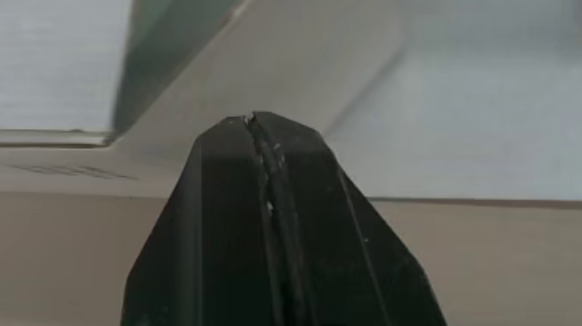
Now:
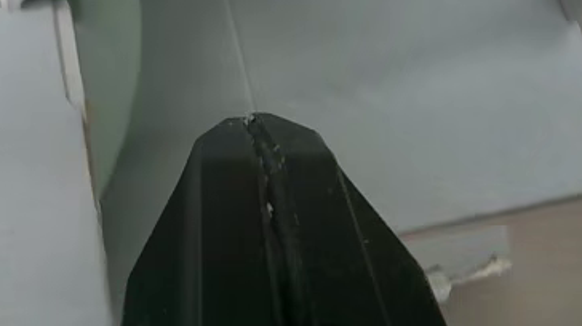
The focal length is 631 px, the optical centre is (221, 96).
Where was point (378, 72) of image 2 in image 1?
[409, 47]
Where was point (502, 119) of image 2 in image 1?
[515, 116]
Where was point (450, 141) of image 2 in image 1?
[459, 124]
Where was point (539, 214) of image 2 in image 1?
[525, 211]
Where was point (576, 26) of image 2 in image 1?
out of view
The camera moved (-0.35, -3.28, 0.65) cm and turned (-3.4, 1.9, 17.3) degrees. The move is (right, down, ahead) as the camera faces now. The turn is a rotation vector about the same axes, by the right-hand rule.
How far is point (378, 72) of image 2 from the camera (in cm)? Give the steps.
In image 1: (409, 47)
Lens distortion: small
With the camera's turn undone = (409, 47) rotated by (3.4, -1.9, -17.3) degrees = (360, -40)
Shift in y = -40 - 72 = -112 px
Pixels from centre = -40 - 96 = -136 px
Depth = (focal length · move down - pixels from centre · move ahead) / shift = (631 · (-3.28) - (-136) · 0.65) / (-112) = (-2069.68 - (-88.4)) / (-112) = -1981.28 / (-112) = 17.7 cm
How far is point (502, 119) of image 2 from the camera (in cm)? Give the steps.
In image 1: (515, 116)
Lens distortion: small
With the camera's turn undone = (515, 116) rotated by (3.4, -1.9, -17.3) degrees = (478, -5)
Shift in y = -5 - 119 = -124 px
Pixels from centre = -5 - 96 = -101 px
Depth = (focal length · move down - pixels from centre · move ahead) / shift = (631 · (-3.28) - (-101) · 0.65) / (-124) = (-2069.68 - (-65.65)) / (-124) = -2004.03 / (-124) = 16.2 cm
